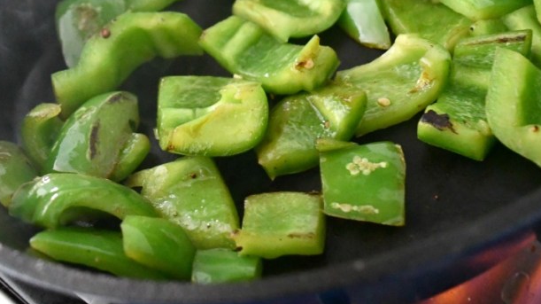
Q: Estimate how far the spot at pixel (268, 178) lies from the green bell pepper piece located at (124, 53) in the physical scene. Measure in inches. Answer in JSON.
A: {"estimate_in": 2.6}
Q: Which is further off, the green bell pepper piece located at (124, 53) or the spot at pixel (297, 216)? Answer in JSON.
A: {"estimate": "green bell pepper piece located at (124, 53)"}
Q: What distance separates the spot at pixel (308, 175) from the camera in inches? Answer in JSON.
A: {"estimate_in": 11.0}
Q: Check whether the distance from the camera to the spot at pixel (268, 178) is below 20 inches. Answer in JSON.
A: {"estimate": true}
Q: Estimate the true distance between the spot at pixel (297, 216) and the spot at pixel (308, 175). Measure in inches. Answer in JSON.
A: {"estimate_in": 1.0}
